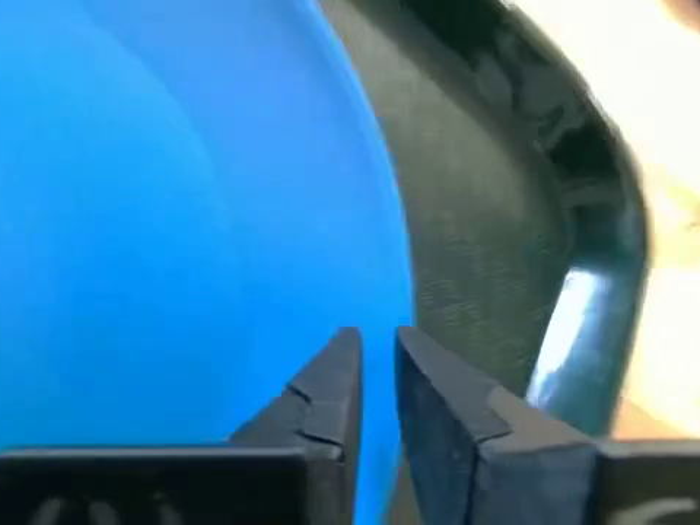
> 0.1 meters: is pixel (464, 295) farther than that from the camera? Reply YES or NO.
YES
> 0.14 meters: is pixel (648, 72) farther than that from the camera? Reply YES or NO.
YES
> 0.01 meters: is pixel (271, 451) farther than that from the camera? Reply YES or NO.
YES
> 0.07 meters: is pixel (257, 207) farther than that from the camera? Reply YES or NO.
YES
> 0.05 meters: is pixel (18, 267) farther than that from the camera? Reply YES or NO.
YES
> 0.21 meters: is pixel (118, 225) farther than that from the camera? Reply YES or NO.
NO
